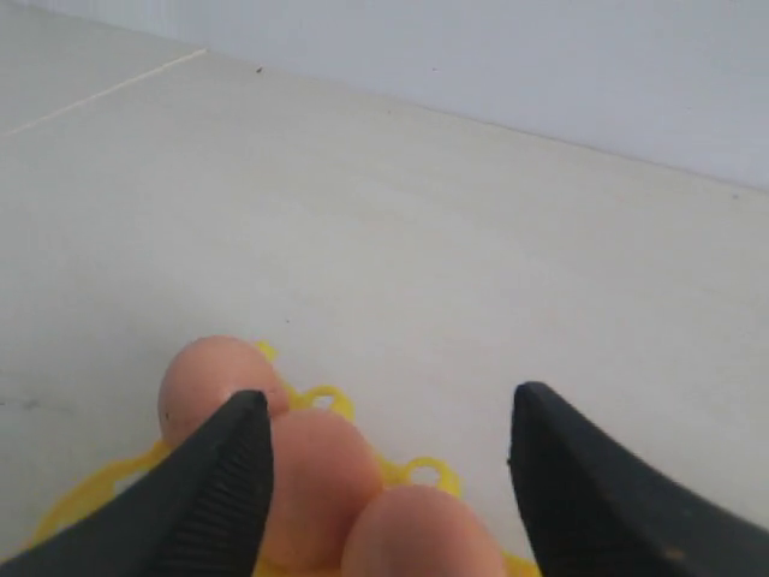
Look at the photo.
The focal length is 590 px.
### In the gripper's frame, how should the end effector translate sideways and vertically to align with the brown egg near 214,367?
Left by 2.2 inches, then down by 1.1 inches

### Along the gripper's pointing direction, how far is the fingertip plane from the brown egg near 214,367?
2.9 inches

